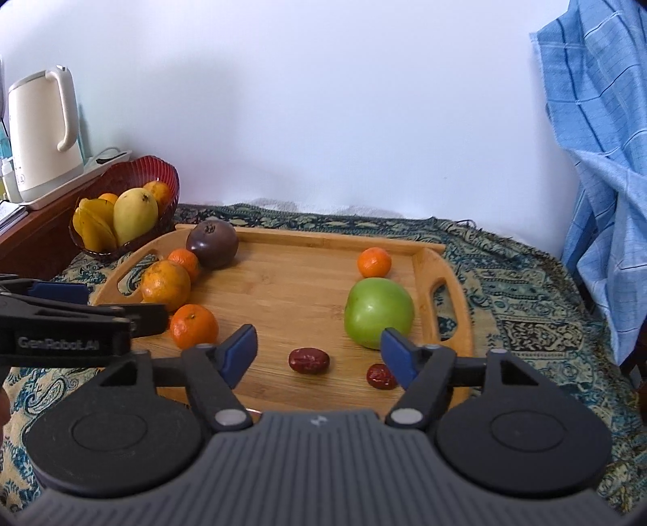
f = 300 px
Guess how far the green apple near (x=378, y=312) is from the lens.
=> Approx. 8.6 inches.
Along the viewing direction, how far away is pixel (x=227, y=143)?
=> Approx. 22.1 inches.
How far is pixel (x=153, y=40) from me, looking through this camera?
=> Approx. 17.7 inches.
